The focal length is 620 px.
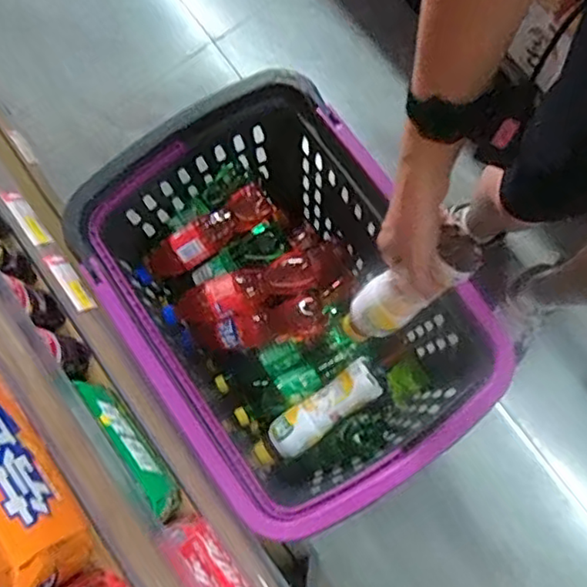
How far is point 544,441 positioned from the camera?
1.301 metres

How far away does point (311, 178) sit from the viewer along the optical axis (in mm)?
1091

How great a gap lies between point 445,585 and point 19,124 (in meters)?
1.381

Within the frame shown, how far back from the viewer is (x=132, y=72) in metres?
1.518

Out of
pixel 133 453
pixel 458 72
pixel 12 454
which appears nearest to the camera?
pixel 12 454

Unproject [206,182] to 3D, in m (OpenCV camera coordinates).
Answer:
(-0.148, -0.188, 1.047)

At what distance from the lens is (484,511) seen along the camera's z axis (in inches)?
49.86

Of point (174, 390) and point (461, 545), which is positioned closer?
point (174, 390)

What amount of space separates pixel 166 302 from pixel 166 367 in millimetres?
166

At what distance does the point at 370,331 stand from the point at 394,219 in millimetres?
206

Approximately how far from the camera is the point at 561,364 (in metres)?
1.347

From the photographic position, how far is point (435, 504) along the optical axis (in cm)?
125.4

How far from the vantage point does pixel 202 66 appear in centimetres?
151.4

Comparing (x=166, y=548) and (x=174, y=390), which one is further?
(x=174, y=390)

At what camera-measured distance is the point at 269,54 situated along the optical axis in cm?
154.5

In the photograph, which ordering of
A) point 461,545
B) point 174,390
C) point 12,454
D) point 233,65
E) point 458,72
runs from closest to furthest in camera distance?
point 12,454, point 458,72, point 174,390, point 461,545, point 233,65

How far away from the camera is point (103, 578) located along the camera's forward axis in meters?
0.460

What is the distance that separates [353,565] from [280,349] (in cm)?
50.1

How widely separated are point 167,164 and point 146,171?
0.120ft

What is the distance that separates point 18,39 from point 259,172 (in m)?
0.901

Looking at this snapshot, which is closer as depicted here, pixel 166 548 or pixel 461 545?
pixel 166 548

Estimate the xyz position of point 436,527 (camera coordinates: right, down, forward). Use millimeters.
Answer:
(289, 472, 1249)

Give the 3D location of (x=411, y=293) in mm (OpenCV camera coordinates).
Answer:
(131, 0, 685)
